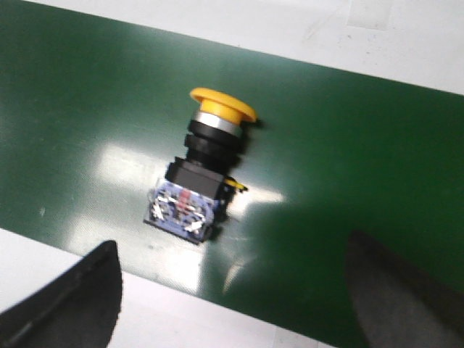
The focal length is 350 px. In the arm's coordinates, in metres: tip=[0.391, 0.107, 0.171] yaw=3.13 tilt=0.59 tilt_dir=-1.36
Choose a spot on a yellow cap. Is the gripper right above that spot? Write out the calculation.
Yellow cap: at (216, 103)
Where the gripper would land: (257, 254)
Offset right in the image ≈ -0.014 m
Offset up in the image ≈ 0.075 m
Image right, in the arm's axes = (cos(yaw), sin(yaw)) = (cos(3.13), sin(3.13)) = (-1.000, 0.012)
Image up, in the arm's axes = (-sin(yaw), cos(yaw)) = (-0.012, -1.000)
Move = offset right * image right + offset up * image up = -0.014 * (-1.000, 0.012) + 0.075 * (-0.012, -1.000) = (0.013, -0.075) m
Goal = tip + move = (0.391, 0.107) + (0.013, -0.075) = (0.404, 0.032) m
Distance to move = sqrt(0.013^2 + (-0.075)^2) = 0.076 m
Lined up (within 0.02 m)? 0.076 >= 0.02, so no
